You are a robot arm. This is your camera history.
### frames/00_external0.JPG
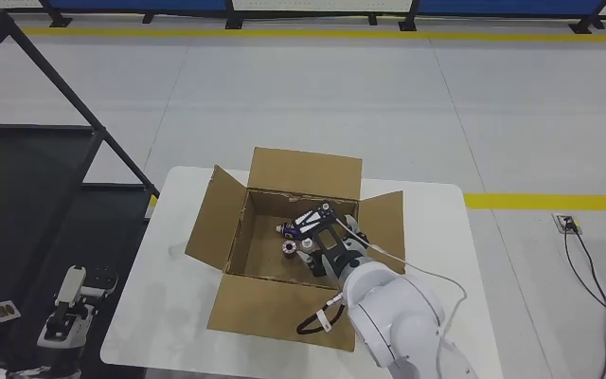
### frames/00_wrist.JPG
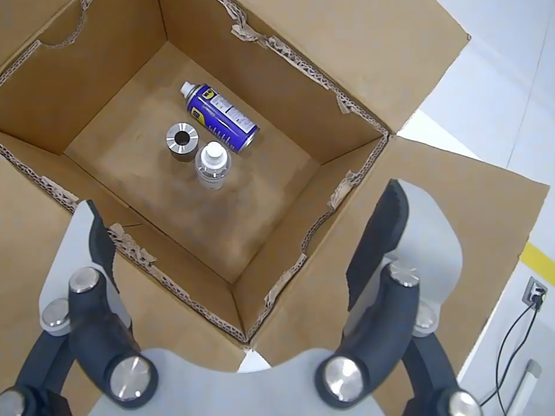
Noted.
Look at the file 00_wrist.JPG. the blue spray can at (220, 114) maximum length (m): 0.12
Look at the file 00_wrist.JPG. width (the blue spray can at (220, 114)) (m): 0.04
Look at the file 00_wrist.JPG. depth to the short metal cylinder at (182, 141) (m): 0.36
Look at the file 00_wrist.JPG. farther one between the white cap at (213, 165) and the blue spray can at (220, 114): blue spray can
